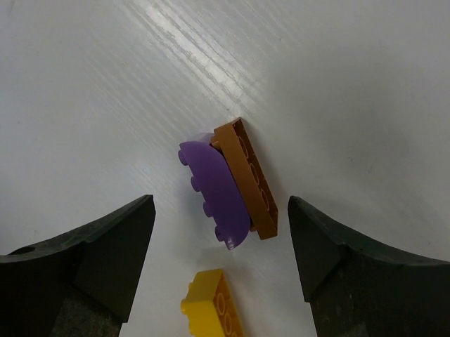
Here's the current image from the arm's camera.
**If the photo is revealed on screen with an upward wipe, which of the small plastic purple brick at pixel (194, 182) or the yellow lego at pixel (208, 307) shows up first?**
the yellow lego

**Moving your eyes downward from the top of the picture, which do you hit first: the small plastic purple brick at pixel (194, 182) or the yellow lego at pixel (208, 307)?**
the small plastic purple brick

